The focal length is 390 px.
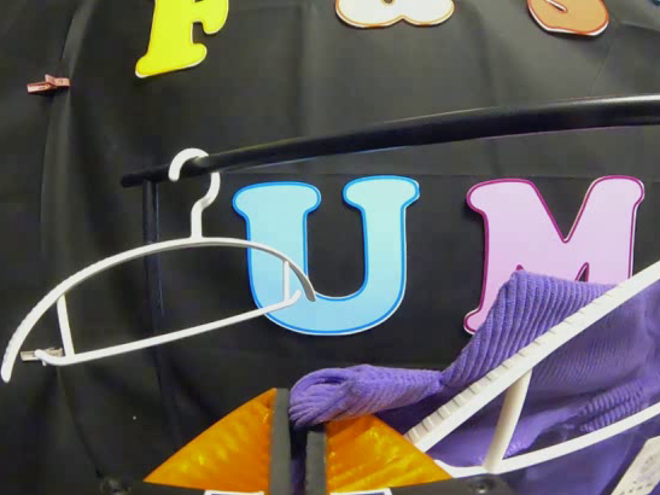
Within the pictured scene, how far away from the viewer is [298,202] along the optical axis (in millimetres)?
677

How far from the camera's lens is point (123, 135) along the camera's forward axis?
732 millimetres

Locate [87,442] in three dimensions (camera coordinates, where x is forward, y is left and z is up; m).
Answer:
(0.769, 0.631, -0.630)

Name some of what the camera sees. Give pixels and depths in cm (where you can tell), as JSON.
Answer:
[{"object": "dark round rail", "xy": [490, 122], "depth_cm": 18.8}, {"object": "white tag", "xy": [648, 466]}, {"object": "white plastic hanger", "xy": [587, 337]}]

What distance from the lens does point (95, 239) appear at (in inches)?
29.53

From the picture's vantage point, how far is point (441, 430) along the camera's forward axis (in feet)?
0.42

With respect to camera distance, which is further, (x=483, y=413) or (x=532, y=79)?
(x=532, y=79)

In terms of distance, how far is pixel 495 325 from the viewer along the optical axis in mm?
146

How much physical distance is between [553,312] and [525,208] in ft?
1.73

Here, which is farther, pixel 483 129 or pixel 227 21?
pixel 227 21

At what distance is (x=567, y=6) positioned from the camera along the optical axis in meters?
0.56

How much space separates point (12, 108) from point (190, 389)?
0.84 metres

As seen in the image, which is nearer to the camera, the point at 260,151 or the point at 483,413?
the point at 483,413

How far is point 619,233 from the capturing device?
0.56 metres

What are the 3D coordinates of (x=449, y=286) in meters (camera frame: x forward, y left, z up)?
(0.645, -0.207, -0.080)

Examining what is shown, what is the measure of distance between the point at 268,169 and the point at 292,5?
1.374 feet

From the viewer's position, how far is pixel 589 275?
58.0 centimetres

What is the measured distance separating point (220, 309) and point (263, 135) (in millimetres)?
387
